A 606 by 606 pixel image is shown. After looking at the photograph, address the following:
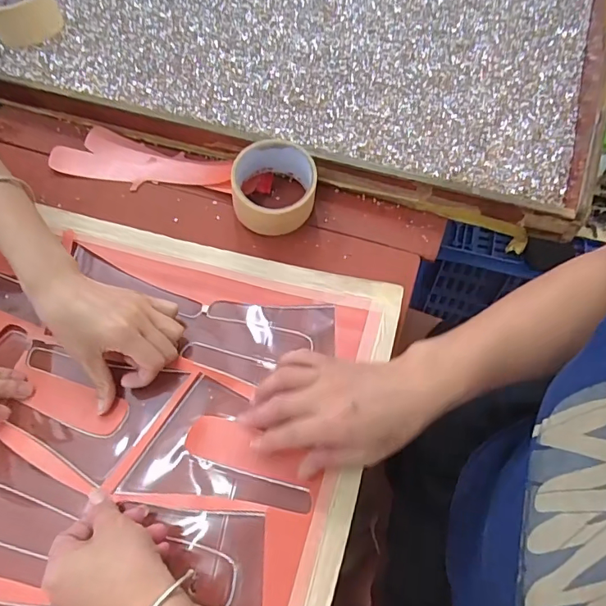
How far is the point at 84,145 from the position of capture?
58.2 cm

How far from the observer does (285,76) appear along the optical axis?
626 mm

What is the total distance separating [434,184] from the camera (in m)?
0.492

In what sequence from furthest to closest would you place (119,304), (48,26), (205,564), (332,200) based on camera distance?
(48,26) > (332,200) > (119,304) > (205,564)

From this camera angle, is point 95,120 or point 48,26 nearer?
point 95,120

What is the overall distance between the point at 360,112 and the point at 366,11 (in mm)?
213

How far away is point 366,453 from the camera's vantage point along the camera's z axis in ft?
1.160

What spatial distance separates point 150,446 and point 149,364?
71 mm

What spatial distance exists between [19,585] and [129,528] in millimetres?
108

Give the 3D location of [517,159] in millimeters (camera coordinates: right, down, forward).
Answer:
(237, -159, 529)

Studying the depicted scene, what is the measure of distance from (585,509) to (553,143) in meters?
0.427

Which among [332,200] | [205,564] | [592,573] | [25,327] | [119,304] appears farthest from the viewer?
[332,200]

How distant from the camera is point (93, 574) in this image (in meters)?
0.310

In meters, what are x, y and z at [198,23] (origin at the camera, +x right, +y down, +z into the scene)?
(-0.154, -0.409, 0.687)

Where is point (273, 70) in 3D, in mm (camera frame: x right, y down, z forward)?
(-40, -312, 630)

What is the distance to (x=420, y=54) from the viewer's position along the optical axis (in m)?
0.632

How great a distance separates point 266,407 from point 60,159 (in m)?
0.414

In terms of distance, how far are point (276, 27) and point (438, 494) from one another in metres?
0.642

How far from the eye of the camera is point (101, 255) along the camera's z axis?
50.2 cm

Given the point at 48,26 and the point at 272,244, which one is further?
the point at 48,26

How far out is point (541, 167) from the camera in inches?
20.60

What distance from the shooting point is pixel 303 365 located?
1.237 ft
